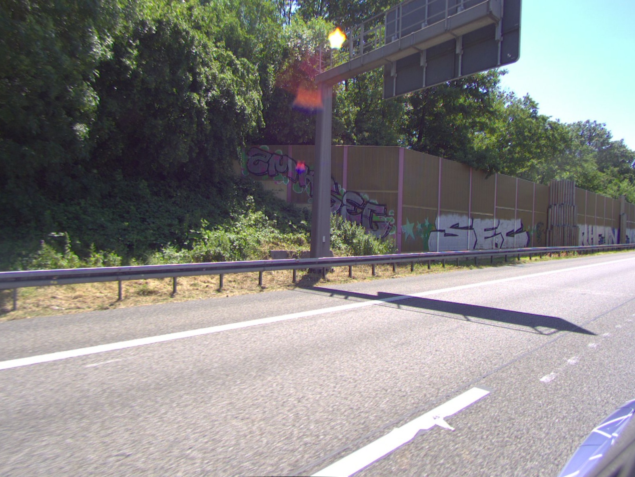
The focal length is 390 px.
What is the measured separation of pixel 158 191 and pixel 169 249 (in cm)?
471

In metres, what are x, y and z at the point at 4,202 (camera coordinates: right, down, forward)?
(-8.51, -0.94, 10.12)

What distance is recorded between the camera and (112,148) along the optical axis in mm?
13251

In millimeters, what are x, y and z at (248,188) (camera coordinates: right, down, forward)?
(-3298, -2295, 18520)

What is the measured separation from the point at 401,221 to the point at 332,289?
38.6 ft

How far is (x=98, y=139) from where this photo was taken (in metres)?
14.8

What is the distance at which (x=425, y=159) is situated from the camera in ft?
75.0

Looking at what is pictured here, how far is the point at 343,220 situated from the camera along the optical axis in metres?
19.5

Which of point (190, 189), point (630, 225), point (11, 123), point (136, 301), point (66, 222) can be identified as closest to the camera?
point (136, 301)

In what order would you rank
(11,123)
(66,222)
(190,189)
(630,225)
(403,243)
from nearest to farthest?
(11,123), (66,222), (190,189), (403,243), (630,225)

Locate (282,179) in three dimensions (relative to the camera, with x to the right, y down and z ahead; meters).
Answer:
(-1.94, -3.05, 21.27)

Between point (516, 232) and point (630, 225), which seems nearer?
point (516, 232)

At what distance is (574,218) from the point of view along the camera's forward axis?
38.0 meters

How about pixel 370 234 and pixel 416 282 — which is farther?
pixel 370 234

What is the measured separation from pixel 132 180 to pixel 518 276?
14.3 m

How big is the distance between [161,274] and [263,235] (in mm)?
6320

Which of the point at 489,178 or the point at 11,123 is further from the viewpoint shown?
the point at 489,178

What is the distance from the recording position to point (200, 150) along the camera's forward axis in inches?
682

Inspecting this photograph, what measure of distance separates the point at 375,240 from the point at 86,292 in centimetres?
1192

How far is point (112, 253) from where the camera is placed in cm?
1074

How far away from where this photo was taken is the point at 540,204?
3602 cm

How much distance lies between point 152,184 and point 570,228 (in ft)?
122

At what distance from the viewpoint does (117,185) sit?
13448 mm
